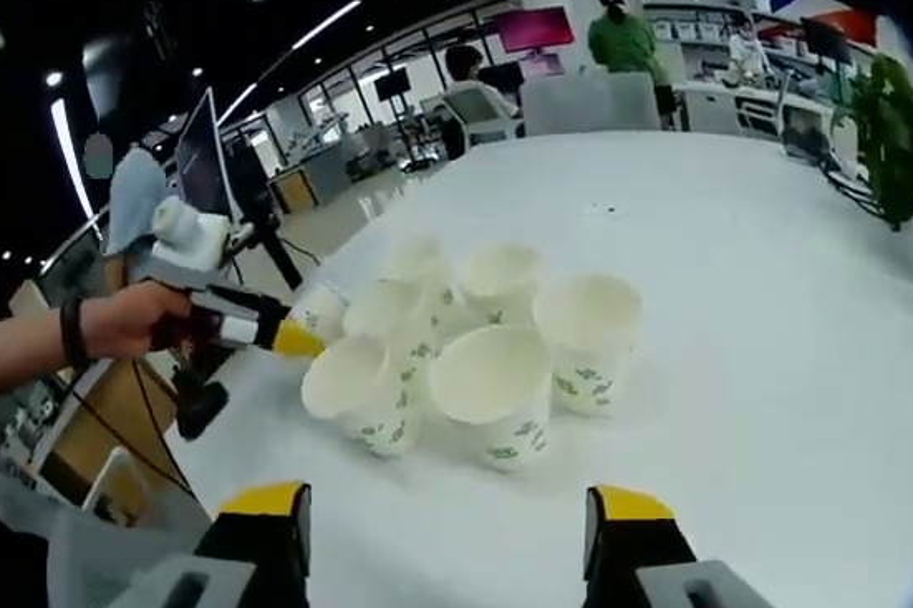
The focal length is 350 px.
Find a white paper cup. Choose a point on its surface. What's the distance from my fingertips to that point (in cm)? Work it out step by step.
Where the fingertips would meet: at (475, 463), depth ≈ 12.8 cm
White paper cup: at (489, 380), depth ≈ 20.4 cm
Forward = object depth - fingertip depth = 20.4 - 12.8 = 7.6 cm
Right of the fingertips ≈ 1.4 cm
Down from the fingertips ≈ -2.1 cm
Distance = sqrt(forward^2 + right^2 + down^2) = sqrt(7.6^2 + 1.4^2 + (-2.1)^2) = 8.0 cm
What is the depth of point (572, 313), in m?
0.215
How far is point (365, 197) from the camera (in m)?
3.708
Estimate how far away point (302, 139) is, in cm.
393.6
